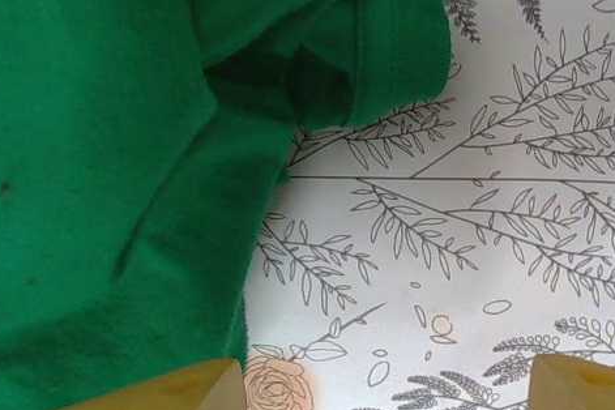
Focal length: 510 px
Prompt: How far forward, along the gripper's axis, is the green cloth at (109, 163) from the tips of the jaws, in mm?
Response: The green cloth at (109, 163): 31 mm.

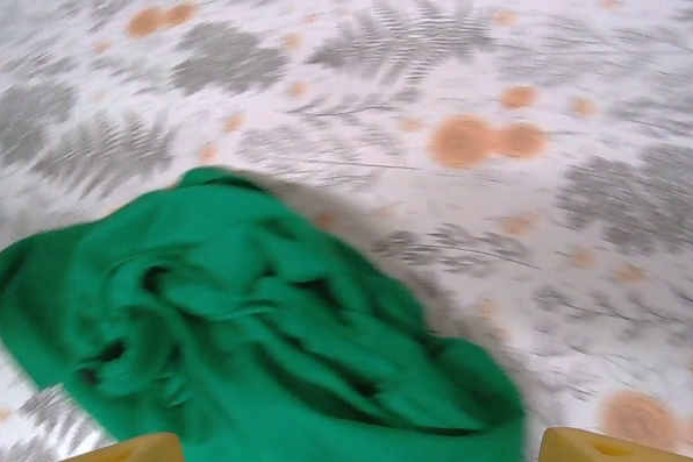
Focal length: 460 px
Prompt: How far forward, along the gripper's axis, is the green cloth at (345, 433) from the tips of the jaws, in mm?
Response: The green cloth at (345, 433): 92 mm.

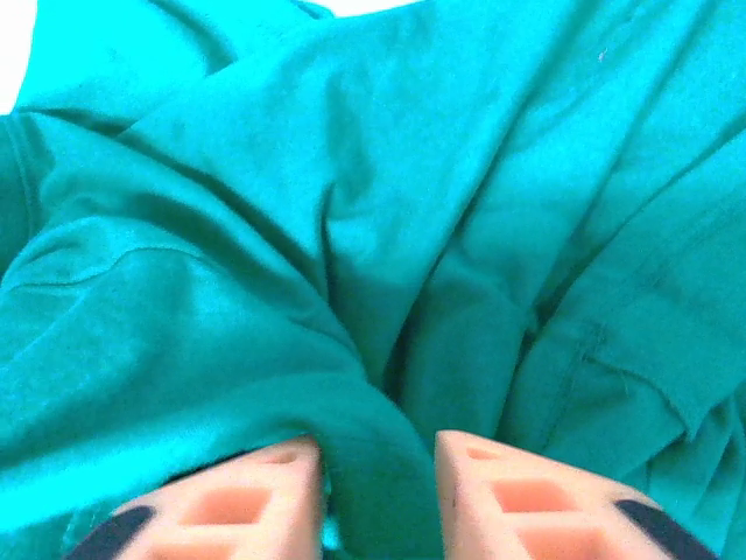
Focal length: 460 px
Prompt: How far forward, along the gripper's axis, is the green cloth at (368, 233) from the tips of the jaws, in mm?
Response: The green cloth at (368, 233): 95 mm.

